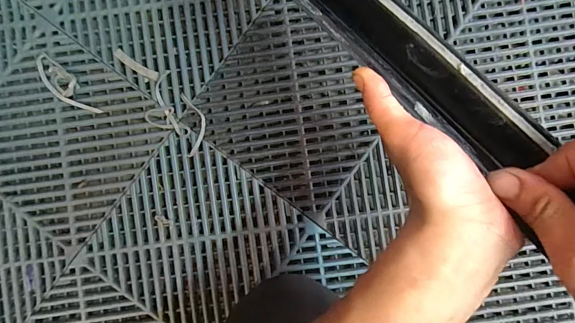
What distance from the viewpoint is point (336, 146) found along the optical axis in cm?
39.4

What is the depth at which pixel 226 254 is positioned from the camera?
387 mm

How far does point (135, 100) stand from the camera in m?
0.382

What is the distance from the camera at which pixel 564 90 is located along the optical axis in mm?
416

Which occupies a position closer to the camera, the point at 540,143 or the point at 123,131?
the point at 540,143

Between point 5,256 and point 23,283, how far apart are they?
39mm

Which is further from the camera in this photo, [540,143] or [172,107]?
[172,107]

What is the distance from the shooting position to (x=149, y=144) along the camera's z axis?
1.254 ft

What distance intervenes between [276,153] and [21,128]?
30.9 cm

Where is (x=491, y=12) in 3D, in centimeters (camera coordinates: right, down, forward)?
(24.4, -18.1, 40.7)

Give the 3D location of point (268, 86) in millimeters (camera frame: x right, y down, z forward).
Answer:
(-23, -91, 390)

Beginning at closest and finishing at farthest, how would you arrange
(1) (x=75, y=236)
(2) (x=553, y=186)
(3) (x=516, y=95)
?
(2) (x=553, y=186), (1) (x=75, y=236), (3) (x=516, y=95)

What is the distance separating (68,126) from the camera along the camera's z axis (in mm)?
372

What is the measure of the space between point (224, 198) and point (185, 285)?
11.0 cm

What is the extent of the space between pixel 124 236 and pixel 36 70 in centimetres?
22.4

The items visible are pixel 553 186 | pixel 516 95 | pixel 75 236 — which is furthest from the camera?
pixel 516 95

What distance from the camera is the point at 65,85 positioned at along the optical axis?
36.2 cm

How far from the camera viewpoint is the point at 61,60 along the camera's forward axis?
1.209 ft

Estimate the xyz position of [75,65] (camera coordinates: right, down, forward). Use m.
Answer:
(-0.256, -0.116, 0.372)

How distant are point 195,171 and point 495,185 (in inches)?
11.57

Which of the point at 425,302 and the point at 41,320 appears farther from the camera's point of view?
the point at 41,320

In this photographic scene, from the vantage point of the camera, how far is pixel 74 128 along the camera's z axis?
37.3 cm

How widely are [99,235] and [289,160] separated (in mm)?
241
